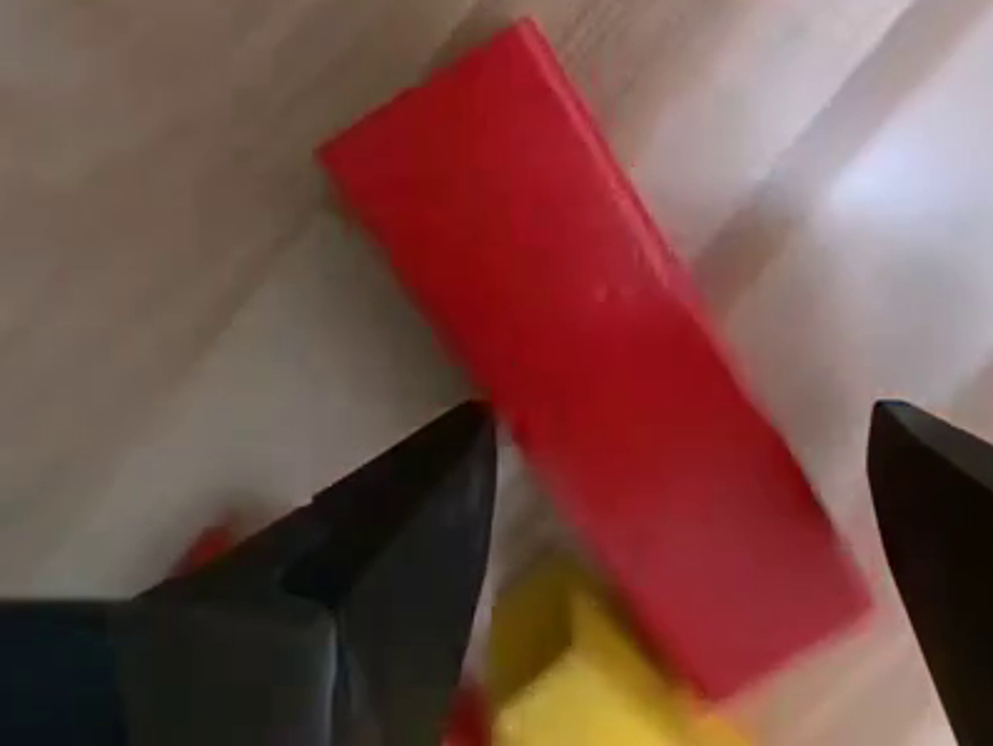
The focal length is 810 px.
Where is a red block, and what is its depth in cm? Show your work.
Pixel: (587, 500)
Edge pixels: (422, 82), (777, 670)
Apparent span = sqrt((777 - 422)^2 + (670 - 82)^2) = 687 px
Physical span ≈ 8.9 cm
Distance from the camera = focal length * physical span / apparent span = 810 * 8.9 / 687 = 10.5 cm
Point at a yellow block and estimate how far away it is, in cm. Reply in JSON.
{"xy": [592, 672], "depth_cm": 9.8}
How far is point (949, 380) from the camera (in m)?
0.119
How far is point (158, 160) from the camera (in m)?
0.103
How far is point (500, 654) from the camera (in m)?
0.108
